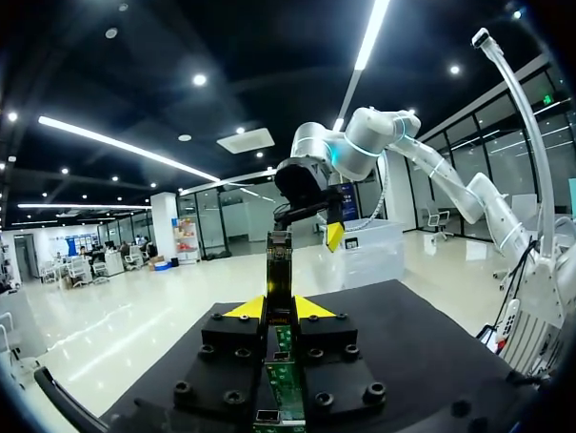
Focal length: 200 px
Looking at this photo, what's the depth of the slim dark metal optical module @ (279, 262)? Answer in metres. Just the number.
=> 0.11
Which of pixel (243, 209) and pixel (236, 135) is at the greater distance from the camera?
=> pixel (243, 209)
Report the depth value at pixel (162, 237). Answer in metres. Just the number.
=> 5.35
